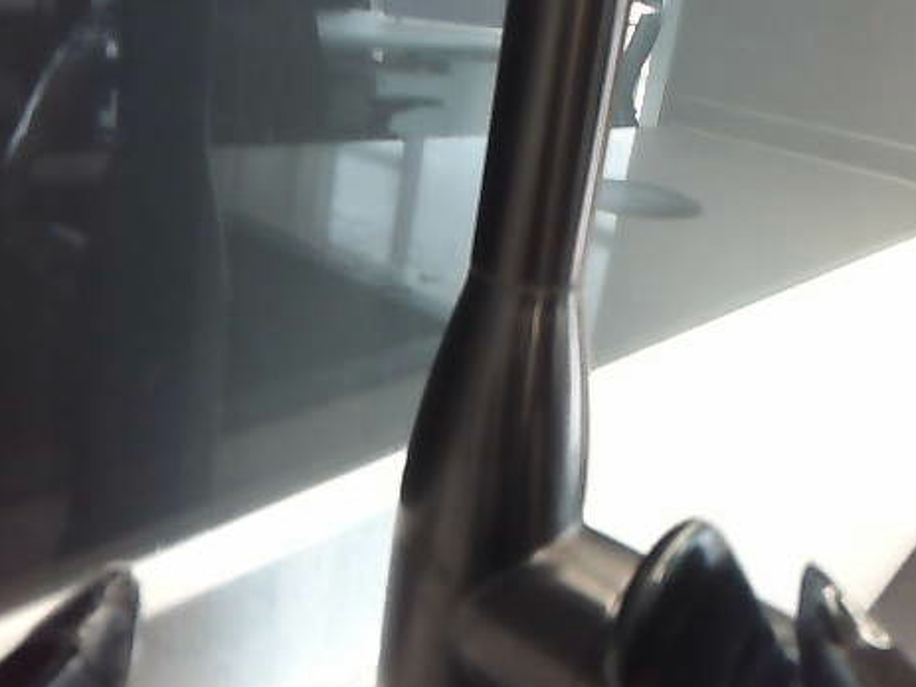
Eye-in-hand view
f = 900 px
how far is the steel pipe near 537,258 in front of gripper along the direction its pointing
~0.088 metres.
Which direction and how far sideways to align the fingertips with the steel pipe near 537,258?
Right 0.006 metres.
